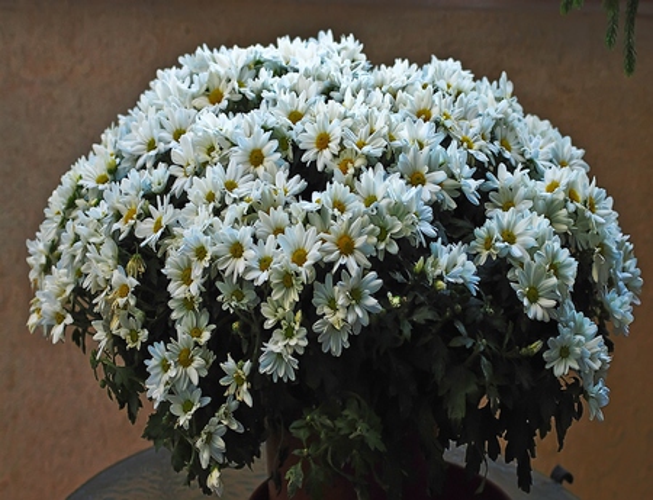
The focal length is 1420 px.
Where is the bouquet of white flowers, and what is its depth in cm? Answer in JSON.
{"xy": [337, 264], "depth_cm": 124.1}
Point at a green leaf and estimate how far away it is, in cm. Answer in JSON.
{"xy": [457, 392], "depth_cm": 124.9}
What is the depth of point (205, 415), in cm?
130.7
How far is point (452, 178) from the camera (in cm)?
133.5
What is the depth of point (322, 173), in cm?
136.7
